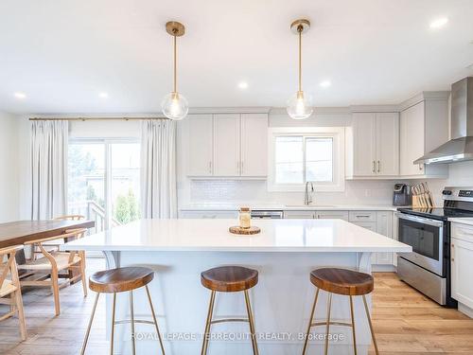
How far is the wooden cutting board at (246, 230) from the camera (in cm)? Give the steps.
Edges: (228, 230), (260, 231)
Actual size: about 24.5 cm
Apparent size = sqrt((260 - 228)^2 + (231 - 230)^2) = 32 px
Focal length: about 250 px
Distance from the camera = focal length * actual size / apparent size = 250 * 24.5 / 32 = 191.4 cm
